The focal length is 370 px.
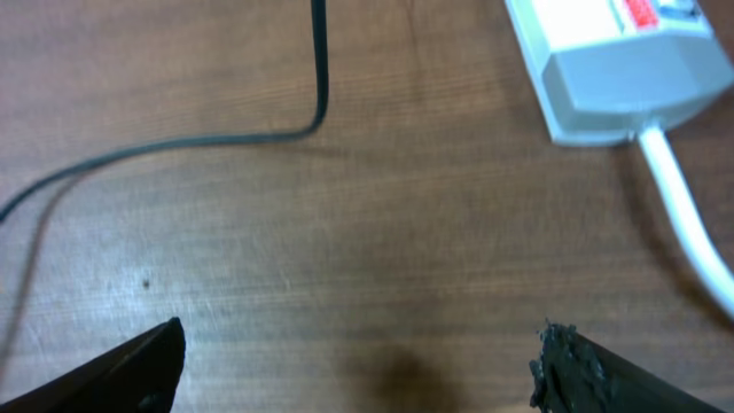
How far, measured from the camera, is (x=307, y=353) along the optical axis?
140 mm

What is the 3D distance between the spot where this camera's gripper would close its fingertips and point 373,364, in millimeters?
47

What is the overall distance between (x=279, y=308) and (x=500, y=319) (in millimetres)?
84

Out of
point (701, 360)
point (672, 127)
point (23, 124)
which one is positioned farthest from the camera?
point (23, 124)

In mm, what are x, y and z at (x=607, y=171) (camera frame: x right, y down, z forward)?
(99, -14, 149)

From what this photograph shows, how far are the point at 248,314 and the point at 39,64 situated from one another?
21.3cm

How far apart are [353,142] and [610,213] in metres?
0.109

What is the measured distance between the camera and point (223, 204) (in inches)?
6.67

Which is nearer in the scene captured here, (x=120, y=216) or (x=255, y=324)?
(x=255, y=324)

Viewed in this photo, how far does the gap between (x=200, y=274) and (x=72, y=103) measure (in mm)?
138

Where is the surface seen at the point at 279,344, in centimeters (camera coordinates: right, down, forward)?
(-3.2, 5.4, 14.3)

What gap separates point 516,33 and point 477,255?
11.2 cm

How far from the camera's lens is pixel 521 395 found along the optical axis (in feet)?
0.410

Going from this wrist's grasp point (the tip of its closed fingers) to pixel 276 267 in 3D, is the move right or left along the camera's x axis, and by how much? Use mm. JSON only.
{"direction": "left", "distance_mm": 36}

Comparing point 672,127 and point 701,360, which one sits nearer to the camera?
point 701,360

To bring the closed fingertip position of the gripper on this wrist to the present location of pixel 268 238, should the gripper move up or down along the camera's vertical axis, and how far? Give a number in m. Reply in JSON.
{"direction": "up", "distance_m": 0.021}

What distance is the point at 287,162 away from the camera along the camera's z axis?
0.173 m

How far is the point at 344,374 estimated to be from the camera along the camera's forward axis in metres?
0.136

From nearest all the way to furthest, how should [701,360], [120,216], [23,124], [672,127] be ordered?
[701,360] < [672,127] < [120,216] < [23,124]

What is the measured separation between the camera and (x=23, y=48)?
0.762 feet

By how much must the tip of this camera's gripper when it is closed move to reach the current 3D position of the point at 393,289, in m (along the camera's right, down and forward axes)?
(0.012, -0.002, 0.050)

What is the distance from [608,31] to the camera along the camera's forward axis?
14.4 cm

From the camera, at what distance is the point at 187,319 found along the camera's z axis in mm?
152

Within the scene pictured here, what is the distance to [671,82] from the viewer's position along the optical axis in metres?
0.134

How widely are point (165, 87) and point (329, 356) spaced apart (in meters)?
0.166

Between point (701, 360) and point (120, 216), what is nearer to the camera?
point (701, 360)

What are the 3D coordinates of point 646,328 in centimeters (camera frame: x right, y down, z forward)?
(9.8, 4.3, 12.7)
